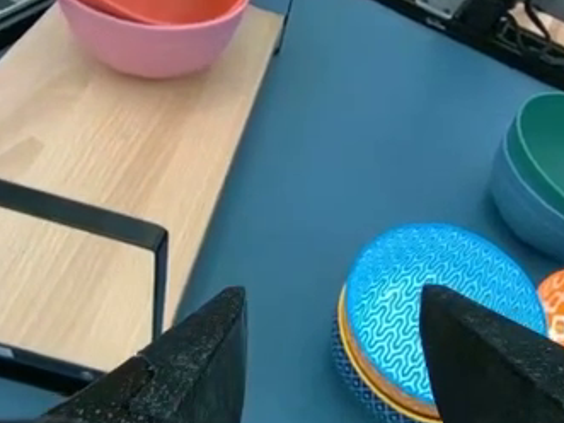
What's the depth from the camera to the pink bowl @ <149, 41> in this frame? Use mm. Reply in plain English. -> Somewhere near 381 mm.
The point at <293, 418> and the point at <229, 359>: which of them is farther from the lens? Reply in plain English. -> The point at <293, 418> is farther.
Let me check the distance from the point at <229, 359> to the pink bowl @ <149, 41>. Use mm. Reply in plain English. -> It comes to 338 mm.
